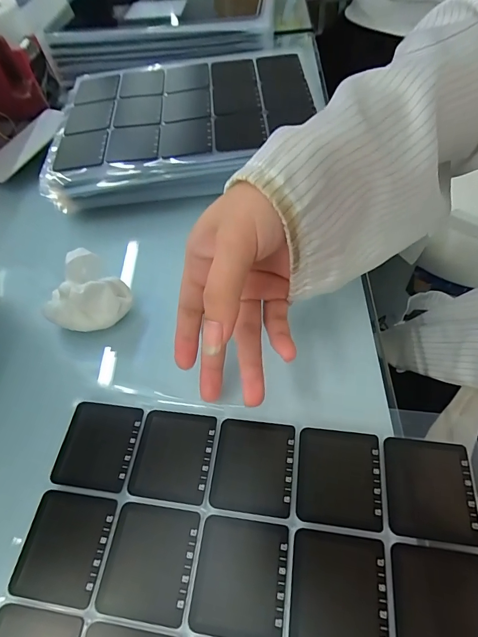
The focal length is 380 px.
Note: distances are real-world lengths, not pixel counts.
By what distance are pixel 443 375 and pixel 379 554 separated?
180 millimetres

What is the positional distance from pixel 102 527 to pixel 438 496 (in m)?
0.202

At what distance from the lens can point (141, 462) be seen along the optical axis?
0.822ft

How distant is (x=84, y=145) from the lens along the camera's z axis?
384 millimetres

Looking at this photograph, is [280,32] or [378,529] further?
[280,32]

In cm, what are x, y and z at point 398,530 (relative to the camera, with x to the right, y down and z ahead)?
(9.1, 12.1, 21.9)

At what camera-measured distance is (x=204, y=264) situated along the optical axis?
228 millimetres

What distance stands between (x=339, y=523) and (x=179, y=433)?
0.113 meters

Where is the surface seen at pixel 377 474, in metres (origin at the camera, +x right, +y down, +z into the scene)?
(0.085, 0.096, 0.236)

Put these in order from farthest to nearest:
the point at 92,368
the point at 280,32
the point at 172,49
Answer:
the point at 280,32 → the point at 172,49 → the point at 92,368

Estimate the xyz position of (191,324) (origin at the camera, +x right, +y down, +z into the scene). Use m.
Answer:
(-0.032, 0.004, 0.256)

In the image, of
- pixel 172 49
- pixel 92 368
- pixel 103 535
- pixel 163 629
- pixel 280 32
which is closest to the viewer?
pixel 163 629

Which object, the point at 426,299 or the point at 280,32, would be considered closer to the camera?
the point at 426,299

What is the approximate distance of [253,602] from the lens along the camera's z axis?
0.675ft

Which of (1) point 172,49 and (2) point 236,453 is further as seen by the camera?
(1) point 172,49

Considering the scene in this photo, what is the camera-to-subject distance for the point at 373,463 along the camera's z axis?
23.9 centimetres

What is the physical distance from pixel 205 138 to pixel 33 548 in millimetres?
358

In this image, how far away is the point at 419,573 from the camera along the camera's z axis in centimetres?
20.7

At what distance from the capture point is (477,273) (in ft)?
2.321

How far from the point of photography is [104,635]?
204mm

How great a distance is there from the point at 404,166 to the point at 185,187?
21.5 cm

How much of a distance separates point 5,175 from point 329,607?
484 millimetres

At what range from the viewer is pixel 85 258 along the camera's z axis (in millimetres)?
301
